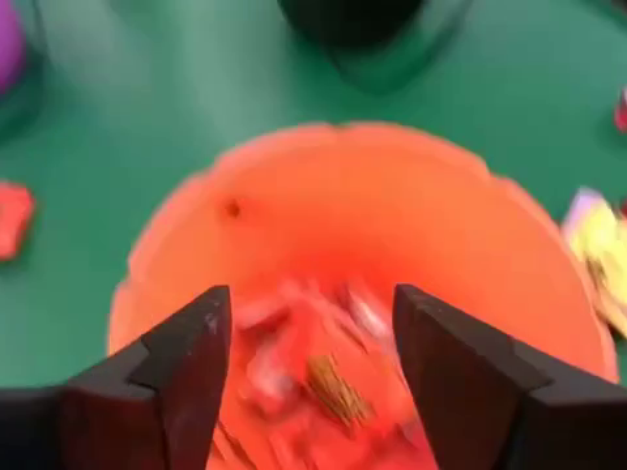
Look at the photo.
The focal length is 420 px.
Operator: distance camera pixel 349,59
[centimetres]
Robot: 40.1 cm
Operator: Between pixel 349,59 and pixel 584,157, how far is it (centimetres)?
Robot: 21.1 cm
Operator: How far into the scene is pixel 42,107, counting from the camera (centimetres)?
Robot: 40.5 cm
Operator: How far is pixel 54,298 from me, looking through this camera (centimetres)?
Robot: 31.5 cm
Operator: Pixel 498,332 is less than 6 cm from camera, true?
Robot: no
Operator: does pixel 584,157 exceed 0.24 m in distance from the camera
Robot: yes
